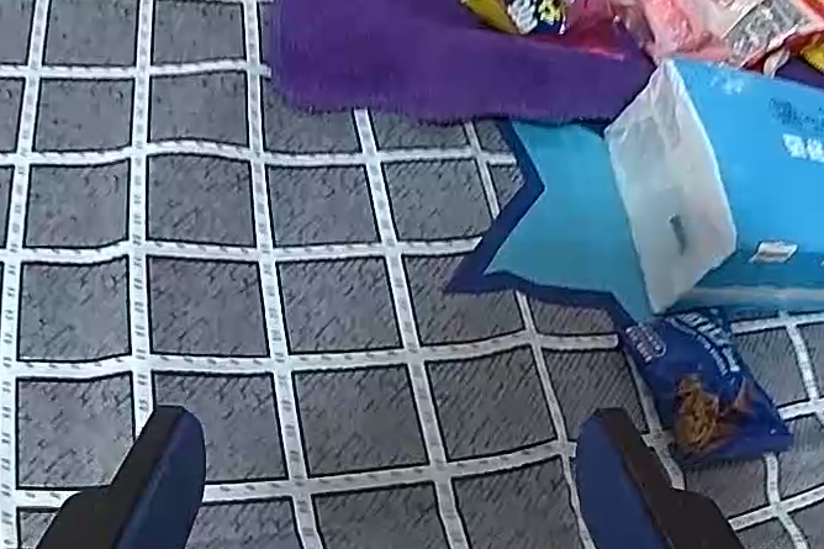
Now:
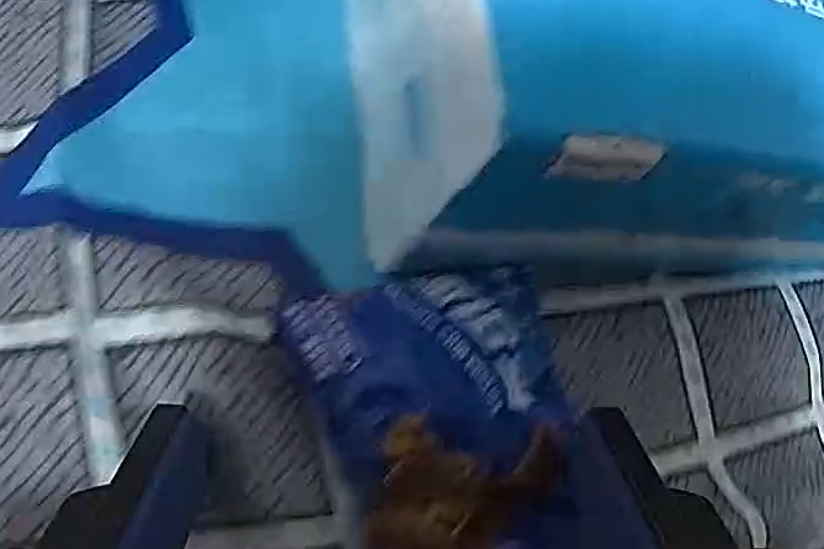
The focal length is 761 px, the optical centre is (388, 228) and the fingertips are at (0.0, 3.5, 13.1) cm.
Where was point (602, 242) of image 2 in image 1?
[764, 292]
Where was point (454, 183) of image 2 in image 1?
[707, 267]
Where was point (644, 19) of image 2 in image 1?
[784, 184]
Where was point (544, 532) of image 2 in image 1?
[748, 433]
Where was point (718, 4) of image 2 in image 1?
[816, 173]
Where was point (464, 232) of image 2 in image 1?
[703, 289]
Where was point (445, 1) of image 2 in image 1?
[697, 180]
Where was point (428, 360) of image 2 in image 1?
[695, 350]
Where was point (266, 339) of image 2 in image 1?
[613, 347]
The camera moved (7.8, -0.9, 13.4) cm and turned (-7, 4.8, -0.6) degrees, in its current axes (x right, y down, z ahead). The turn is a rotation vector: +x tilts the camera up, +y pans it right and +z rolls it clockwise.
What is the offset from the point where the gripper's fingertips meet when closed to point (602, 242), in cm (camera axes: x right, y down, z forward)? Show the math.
Same point in image 1: (764, 292)
Lens distortion: too large to triangulate
Depth by eye ≈ 14.0 cm
Right of the camera = (x − centre x) × depth / focal length = (602 − 388) × 14.0 / 761 = 3.9 cm
Down from the camera = (y − centre y) × depth / focal length = (242 − 228) × 14.0 / 761 = 0.3 cm
From the fingertips = (right, down, depth) − fingertips = (3.9, 0.3, 14.0) − (0.0, 3.5, 13.1) = (3.9, -3.2, 0.9) cm
If I closed now, would that point be between the fingertips? no
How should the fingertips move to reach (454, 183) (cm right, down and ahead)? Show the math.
Same point in image 1: (707, 267)
Lens distortion: too large to triangulate
Depth by eye ≈ 11.6 cm
Right of the camera = (x − centre x) × depth / focal length = (454 − 388) × 11.6 / 761 = 1.0 cm
Down from the camera = (y − centre y) × depth / focal length = (183 − 228) × 11.6 / 761 = -0.7 cm
From the fingertips = (right, down, depth) − fingertips = (1.0, -0.7, 11.6) − (0.0, 3.5, 13.1) = (1.0, -4.2, -1.5) cm
If I closed now, would that point be between the fingertips? no
